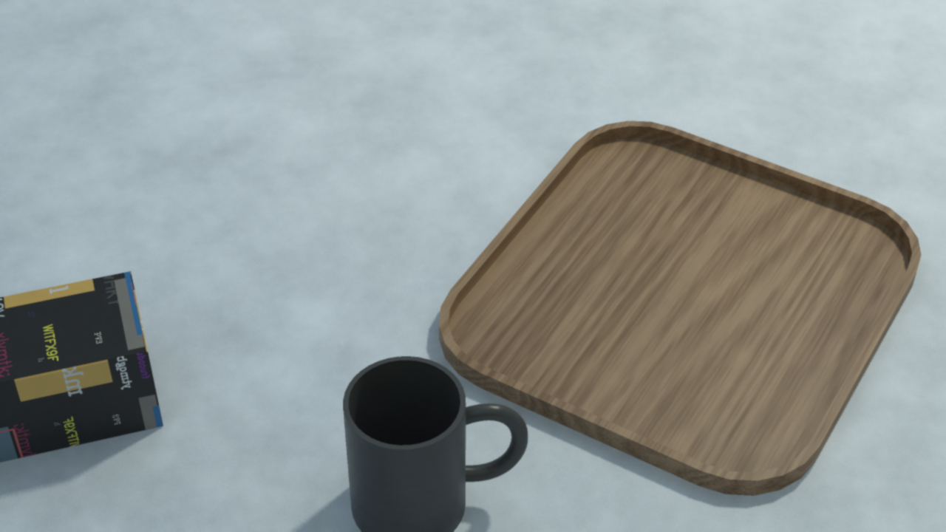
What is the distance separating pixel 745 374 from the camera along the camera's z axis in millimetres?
1008

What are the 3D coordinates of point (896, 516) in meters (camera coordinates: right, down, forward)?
(0.251, 0.149, 0.933)

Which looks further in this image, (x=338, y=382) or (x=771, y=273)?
(x=771, y=273)

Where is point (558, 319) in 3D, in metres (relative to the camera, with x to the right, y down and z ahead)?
(0.057, 0.036, 1.043)

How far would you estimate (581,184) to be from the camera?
1.139 metres

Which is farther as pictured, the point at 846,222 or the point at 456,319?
the point at 846,222

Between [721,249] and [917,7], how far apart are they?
354 mm

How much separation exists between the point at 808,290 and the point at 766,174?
0.374 feet

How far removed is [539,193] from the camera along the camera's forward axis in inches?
43.89

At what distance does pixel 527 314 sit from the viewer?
3.431ft

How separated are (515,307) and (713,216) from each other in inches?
6.63

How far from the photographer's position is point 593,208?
1121 millimetres

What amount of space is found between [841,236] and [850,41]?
0.782 ft

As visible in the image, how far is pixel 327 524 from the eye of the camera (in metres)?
0.927

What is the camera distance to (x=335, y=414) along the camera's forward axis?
98.7 cm

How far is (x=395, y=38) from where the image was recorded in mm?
1270

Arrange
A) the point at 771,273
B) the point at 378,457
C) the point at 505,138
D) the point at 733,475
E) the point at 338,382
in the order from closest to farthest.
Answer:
1. the point at 378,457
2. the point at 733,475
3. the point at 338,382
4. the point at 771,273
5. the point at 505,138

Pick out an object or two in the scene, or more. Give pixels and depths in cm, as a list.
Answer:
- tray (684, 304): 105.3 cm
